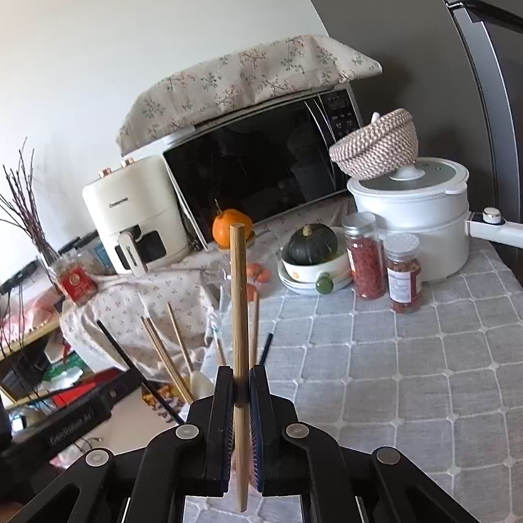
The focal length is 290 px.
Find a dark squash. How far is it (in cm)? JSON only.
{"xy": [313, 245], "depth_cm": 52.6}
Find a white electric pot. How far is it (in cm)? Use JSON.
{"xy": [421, 200], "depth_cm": 35.6}
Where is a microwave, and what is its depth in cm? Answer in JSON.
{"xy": [260, 161], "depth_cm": 58.7}
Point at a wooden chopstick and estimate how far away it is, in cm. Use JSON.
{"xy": [239, 311], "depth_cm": 12.2}
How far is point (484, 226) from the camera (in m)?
0.344
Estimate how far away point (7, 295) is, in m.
0.874
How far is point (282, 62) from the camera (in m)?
0.454
